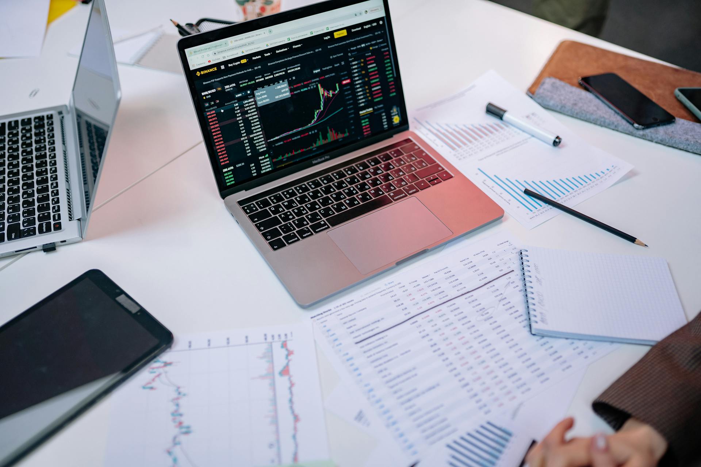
Along the viewing direction, how far away is the black smartphone near (627, 100)? I need it in inches. Answer: 43.4
Along the viewing direction, how far away is the white notepad? I need it in inches. Answer: 33.5
Along the viewing direction, how far away is the second laptop keyboard near (341, 193)? I need it in inches. Answer: 37.3
